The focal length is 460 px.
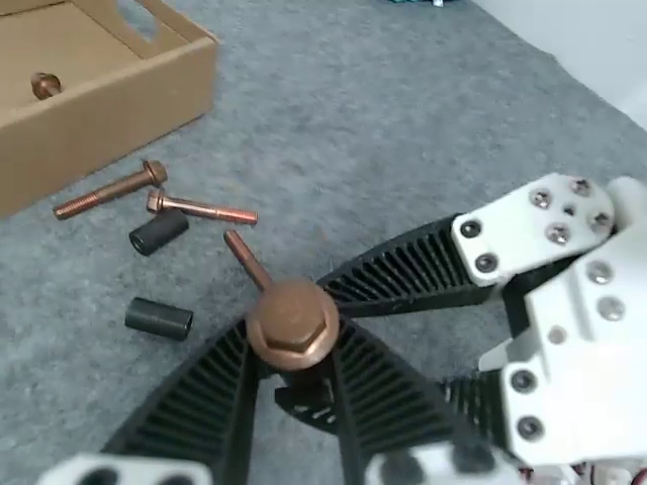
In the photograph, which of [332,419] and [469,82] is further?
[469,82]

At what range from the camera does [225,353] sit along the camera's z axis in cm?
11.1

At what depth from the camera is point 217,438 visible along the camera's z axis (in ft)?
0.277

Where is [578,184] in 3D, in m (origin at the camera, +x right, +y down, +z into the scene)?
(0.072, -0.016, 0.128)

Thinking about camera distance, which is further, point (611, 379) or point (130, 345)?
point (130, 345)

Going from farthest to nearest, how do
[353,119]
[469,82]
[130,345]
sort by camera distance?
[469,82], [353,119], [130,345]

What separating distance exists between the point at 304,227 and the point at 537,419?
0.250m

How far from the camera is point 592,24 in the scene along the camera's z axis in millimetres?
578

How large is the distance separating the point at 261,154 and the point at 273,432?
21.6 centimetres

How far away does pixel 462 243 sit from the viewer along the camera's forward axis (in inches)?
5.10

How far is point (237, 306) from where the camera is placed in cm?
29.3

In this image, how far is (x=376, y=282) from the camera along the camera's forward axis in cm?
14.1

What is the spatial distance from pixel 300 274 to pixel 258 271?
3.3 centimetres

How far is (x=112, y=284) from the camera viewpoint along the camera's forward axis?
0.279m

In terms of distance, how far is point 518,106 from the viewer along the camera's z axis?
1.726ft

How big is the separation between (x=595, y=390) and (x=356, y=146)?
1.083 feet

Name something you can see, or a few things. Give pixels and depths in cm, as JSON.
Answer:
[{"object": "bolt", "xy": [293, 326], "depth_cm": 11.2}]

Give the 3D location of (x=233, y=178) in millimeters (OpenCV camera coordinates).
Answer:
(-68, -50, 352)
